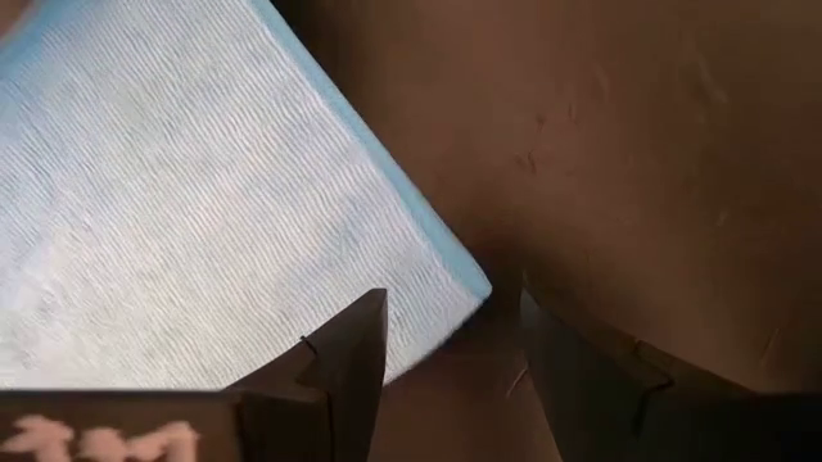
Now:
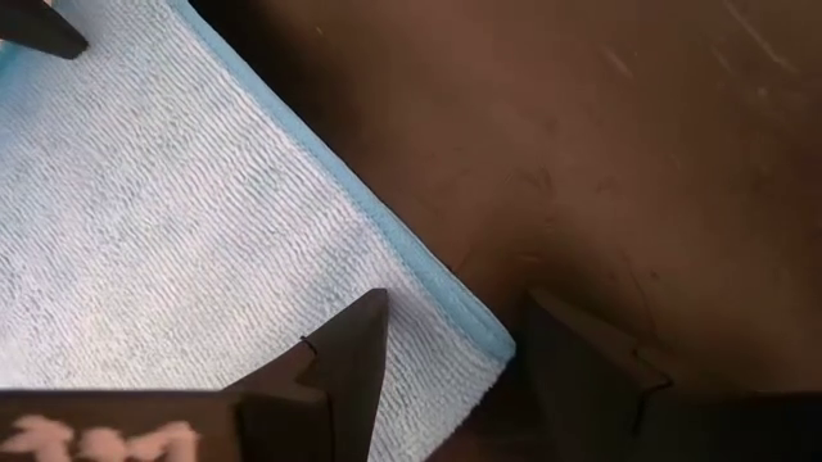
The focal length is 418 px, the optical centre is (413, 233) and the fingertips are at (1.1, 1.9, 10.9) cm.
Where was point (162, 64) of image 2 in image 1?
[208, 13]
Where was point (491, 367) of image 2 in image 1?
[472, 301]
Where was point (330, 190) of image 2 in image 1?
[354, 148]
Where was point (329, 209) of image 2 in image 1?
[353, 165]
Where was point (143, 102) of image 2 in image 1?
[185, 43]
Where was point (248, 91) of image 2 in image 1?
[287, 49]
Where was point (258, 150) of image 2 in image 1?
[295, 106]
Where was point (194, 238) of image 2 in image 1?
[230, 175]
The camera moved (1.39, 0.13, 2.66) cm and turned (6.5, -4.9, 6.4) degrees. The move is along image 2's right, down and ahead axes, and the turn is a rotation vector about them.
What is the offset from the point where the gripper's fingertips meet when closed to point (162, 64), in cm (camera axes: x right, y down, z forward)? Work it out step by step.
Same point in image 1: (208, 13)
Lens distortion: small
Without the rotation = (208, 13) rotated by (-6.5, 4.9, -6.4) degrees = (240, 97)
Disparity in x = 240 - 162 = 78 px
Pixels from centre = 240 - 413 = -173 px
Depth = (focal length * move right - pixels from centre * move ahead) / disparity = (418 * 1.39 - (-173) * 2.66) / 78 = (581.02 - (-460.18)) / 78 = 1041.2 / 78 = 13.3 cm
Right of the camera ~ -8.1 cm
Down from the camera ~ -5.5 cm
From the fingertips = (right, down, depth) - fingertips = (-8.1, -5.5, 13.3) - (1.1, 1.9, 10.9) = (-9.2, -7.4, 2.4) cm
Would closing now pinch that exact spot? no
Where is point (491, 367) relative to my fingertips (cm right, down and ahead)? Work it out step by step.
Same point in image 1: (472, 301)
Lens distortion: small
Without the rotation = (472, 301) rotated by (-6.5, 4.9, -6.4) degrees = (521, 343)
Disparity in x = 521 - 491 = 30 px
Pixels from centre = 521 - 413 = 108 px
Depth = (focal length * move right - pixels from centre * move ahead) / disparity = (418 * 1.39 - 108 * 2.66) / 30 = (581.02 - 287.28) / 30 = 293.74 / 30 = 9.8 cm
Right of the camera = (x - centre x) * depth / focal length = (491 - 413) * 9.8 / 418 = 1.8 cm
Down from the camera = (y - centre y) * depth / focal length = (367 - 233) * 9.8 / 418 = 3.1 cm
From the fingertips = (right, down, depth) - fingertips = (1.8, 3.1, 9.8) - (1.1, 1.9, 10.9) = (0.7, 1.2, -1.1) cm
Would closing now pinch that exact spot? yes
